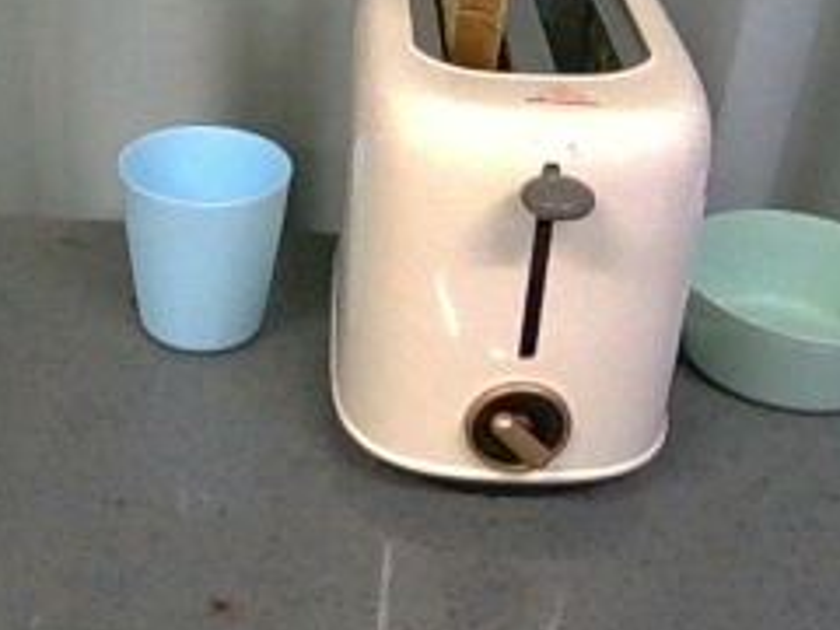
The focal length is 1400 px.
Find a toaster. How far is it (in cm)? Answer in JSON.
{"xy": [519, 194], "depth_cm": 48.1}
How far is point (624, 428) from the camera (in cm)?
53.8
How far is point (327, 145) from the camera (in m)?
0.751
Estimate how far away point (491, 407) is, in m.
0.523
